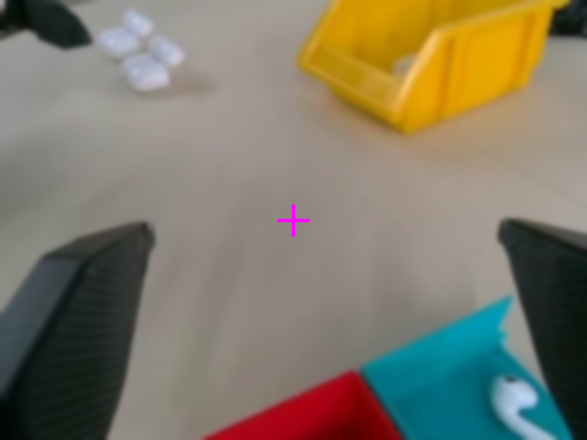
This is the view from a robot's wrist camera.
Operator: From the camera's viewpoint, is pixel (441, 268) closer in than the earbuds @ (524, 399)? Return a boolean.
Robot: false
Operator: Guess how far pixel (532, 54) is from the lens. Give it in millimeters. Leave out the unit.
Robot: 412
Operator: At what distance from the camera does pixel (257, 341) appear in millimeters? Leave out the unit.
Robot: 242
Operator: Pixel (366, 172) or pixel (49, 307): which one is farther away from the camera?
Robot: pixel (366, 172)
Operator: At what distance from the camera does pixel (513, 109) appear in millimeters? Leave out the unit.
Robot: 419
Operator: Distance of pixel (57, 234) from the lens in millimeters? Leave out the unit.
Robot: 310
